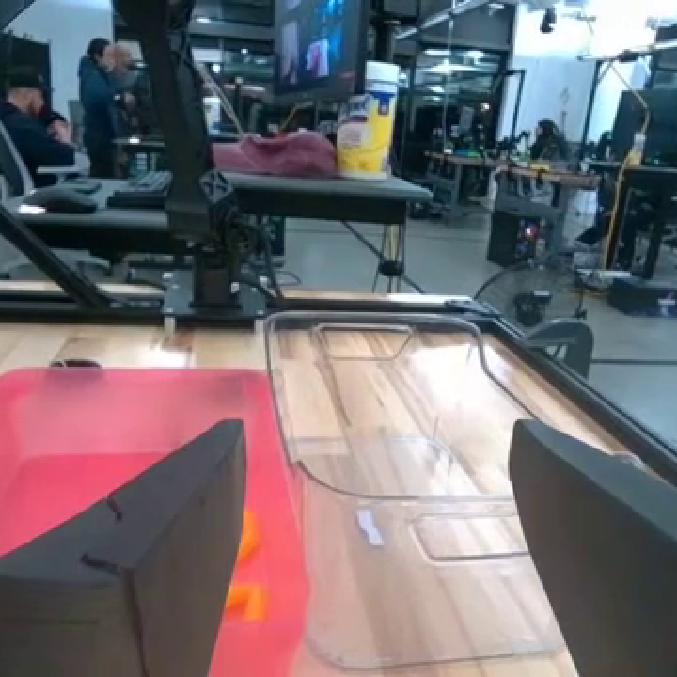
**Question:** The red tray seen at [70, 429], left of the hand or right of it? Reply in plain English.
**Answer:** That's left.

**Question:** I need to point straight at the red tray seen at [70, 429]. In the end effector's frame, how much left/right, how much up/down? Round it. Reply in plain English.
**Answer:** The gripper should go 0.20 m left and 0.16 m down.

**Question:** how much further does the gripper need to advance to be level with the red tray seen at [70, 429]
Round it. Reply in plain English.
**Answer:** 0.30 m forward.

